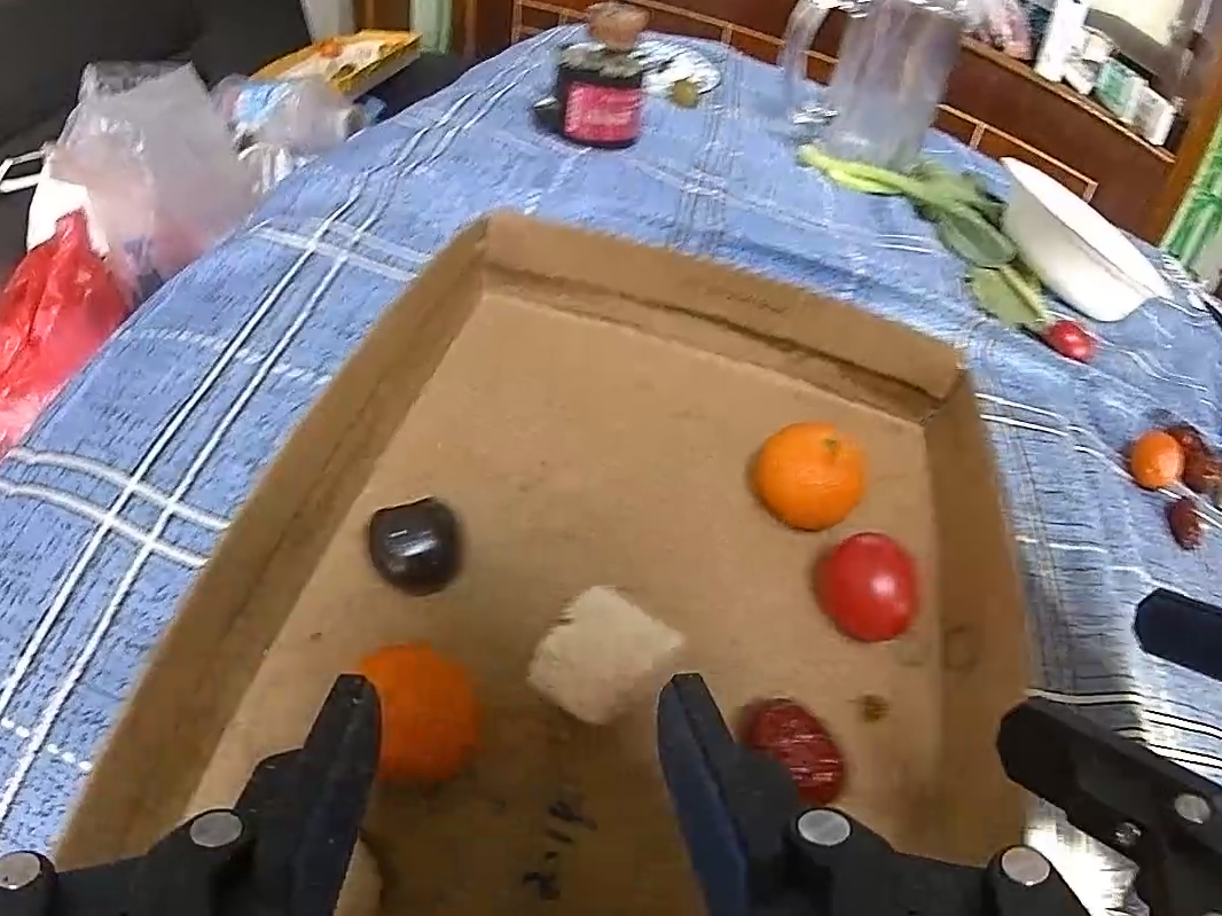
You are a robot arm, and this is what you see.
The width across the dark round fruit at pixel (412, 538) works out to 2.4 centimetres.
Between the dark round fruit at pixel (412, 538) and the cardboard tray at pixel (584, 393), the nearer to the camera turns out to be the dark round fruit.
